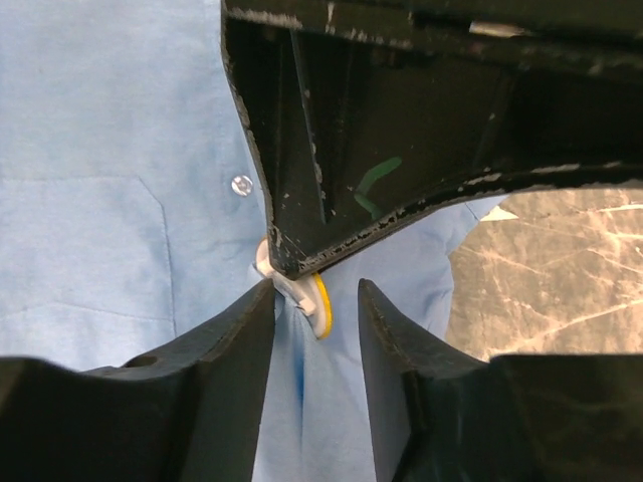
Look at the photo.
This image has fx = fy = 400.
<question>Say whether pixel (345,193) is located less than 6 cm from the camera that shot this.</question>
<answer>No.</answer>
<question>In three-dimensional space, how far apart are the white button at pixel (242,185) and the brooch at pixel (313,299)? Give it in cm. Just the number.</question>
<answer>12</answer>
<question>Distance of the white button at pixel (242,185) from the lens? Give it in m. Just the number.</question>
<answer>0.23</answer>
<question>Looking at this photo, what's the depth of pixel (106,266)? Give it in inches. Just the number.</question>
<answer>8</answer>
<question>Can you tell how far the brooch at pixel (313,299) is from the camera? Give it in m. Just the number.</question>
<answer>0.13</answer>
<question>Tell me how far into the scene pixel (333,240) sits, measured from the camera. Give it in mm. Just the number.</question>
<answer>107</answer>
